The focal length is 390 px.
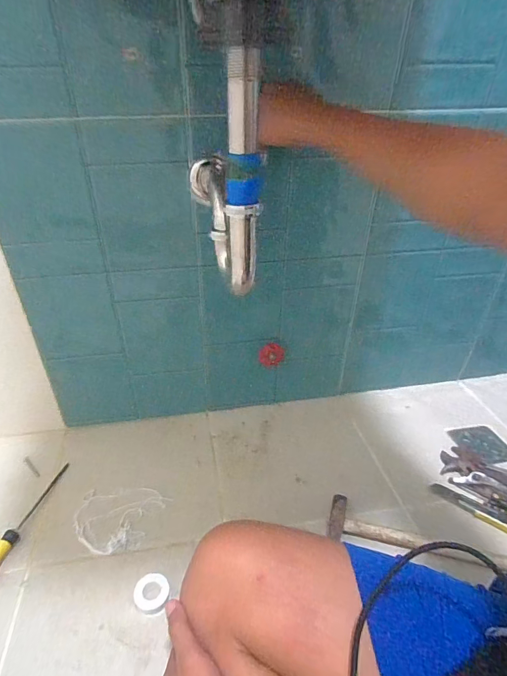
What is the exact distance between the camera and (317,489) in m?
0.688

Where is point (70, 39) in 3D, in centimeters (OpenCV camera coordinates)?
(-23.1, -37.1, 50.3)

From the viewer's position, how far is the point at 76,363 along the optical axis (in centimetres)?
72.7

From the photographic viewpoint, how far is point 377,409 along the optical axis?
894 millimetres

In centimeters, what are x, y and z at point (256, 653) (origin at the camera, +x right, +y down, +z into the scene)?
(0.2, 30.1, 35.5)

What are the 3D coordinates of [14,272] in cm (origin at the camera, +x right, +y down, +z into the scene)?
(-39.7, -10.6, 63.5)

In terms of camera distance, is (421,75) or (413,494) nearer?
(421,75)

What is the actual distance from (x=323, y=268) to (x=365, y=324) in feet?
0.600

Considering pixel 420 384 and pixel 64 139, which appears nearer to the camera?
pixel 64 139

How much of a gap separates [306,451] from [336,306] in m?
0.301

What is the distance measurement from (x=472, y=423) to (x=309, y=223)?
1.834 feet

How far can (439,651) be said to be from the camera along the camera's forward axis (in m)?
0.348

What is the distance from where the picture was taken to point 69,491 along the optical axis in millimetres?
670

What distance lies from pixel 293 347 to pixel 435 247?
0.326 metres

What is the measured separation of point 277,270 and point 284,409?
1.046 feet

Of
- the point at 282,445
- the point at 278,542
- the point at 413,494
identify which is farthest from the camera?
the point at 282,445

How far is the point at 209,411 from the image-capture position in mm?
868

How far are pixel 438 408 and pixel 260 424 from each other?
0.404 meters

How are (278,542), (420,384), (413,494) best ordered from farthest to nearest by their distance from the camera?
(420,384) > (413,494) > (278,542)

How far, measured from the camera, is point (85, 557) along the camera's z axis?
57.5 centimetres

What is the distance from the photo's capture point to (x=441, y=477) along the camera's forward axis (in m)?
0.718

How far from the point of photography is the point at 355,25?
56.5 centimetres
